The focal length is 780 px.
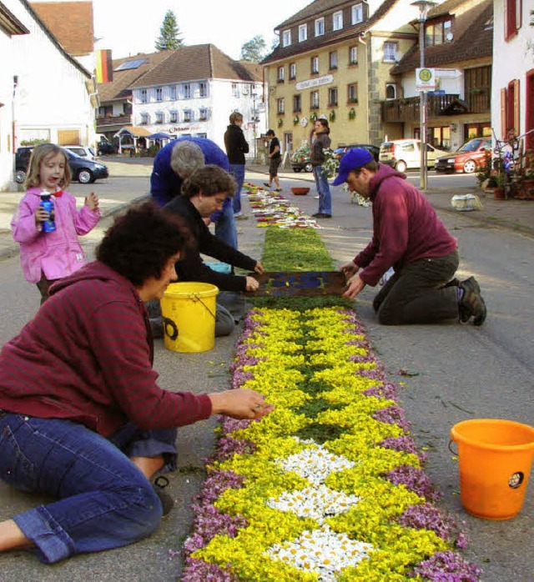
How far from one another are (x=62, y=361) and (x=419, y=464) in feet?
5.80

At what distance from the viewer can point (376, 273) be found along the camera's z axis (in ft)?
21.5

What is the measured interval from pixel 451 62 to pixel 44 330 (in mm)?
47725

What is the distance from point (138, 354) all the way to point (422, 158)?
68.1 ft

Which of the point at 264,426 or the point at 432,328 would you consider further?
the point at 432,328

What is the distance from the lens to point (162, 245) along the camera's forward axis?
3.24 metres

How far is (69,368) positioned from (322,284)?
4.22 metres

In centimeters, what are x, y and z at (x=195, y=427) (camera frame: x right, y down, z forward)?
(-41, 78, 448)

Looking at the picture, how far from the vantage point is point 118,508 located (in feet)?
10.0

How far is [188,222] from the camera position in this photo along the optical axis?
19.5ft

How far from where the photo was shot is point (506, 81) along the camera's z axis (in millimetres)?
24797

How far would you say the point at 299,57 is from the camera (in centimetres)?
5925

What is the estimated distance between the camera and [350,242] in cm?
1256

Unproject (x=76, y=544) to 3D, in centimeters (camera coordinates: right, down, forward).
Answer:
(-75, 99, 305)

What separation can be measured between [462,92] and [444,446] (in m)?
45.4

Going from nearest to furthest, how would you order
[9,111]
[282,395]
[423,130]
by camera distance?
[282,395] → [423,130] → [9,111]

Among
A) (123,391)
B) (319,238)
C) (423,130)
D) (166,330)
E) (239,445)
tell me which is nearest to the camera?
(123,391)

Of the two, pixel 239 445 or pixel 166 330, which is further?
pixel 166 330

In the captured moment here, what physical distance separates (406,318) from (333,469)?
10.8ft

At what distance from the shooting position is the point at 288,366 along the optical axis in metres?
5.50

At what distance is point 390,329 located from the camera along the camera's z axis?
679cm

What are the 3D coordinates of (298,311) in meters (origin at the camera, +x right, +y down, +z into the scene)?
(0.29, 0.19, 7.25)

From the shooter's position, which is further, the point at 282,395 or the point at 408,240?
the point at 408,240
